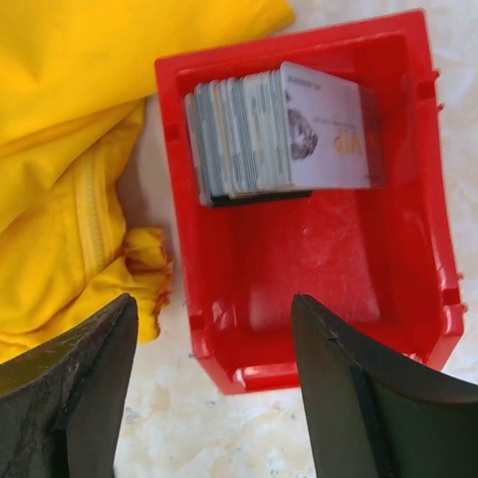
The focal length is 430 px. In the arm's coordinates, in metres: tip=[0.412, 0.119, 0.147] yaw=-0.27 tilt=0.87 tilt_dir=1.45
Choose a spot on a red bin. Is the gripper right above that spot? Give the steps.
Red bin: pixel (402, 289)
Where the gripper would land: (253, 272)
Gap right in the picture ≈ 0.086 m
Gap up in the picture ≈ -0.005 m
Picture right, in the arm's axes = (cos(yaw), sin(yaw)) = (cos(-0.27), sin(-0.27)) = (0.964, -0.267)
Picture up, in the arm's axes = (-sin(yaw), cos(yaw)) = (0.267, 0.964)
Move = gap right · picture right + gap up · picture up = 0.086 · (0.964, -0.267) + (-0.005) · (0.267, 0.964) = (0.082, -0.028) m
Goal = tip + move = (0.412, 0.119) + (0.082, -0.028) = (0.494, 0.091) m
Length of the move = √(0.082² + (-0.028)²) = 0.087 m
Lined up (within 0.02 m)? 0.087 ≥ 0.02, so no
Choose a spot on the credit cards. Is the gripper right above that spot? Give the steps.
Credit cards: pixel (284, 128)
Where the gripper would land: (253, 272)
Gap right in the picture ≈ 0.022 m
Gap up in the picture ≈ 0.071 m
Picture right, in the arm's axes = (cos(yaw), sin(yaw)) = (cos(-0.27), sin(-0.27)) = (0.964, -0.267)
Picture up, in the arm's axes = (-sin(yaw), cos(yaw)) = (0.267, 0.964)
Move = gap right · picture right + gap up · picture up = 0.022 · (0.964, -0.267) + 0.071 · (0.267, 0.964) = (0.040, 0.063) m
Goal = tip + move = (0.412, 0.119) + (0.040, 0.063) = (0.452, 0.182) m
Length of the move = √(0.040² + 0.063²) = 0.075 m
Lined up (within 0.02 m)? 0.075 ≥ 0.02, so no
